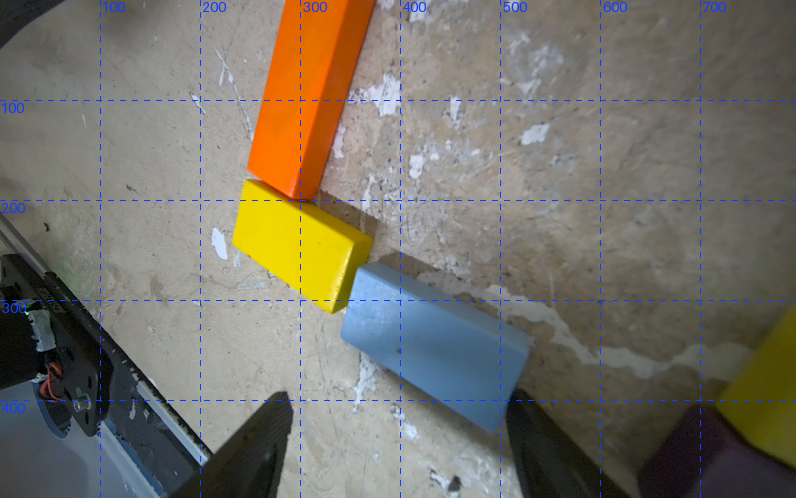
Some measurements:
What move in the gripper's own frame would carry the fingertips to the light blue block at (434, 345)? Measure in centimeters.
1.2 to the right, then 2.0 up, then 0.6 forward
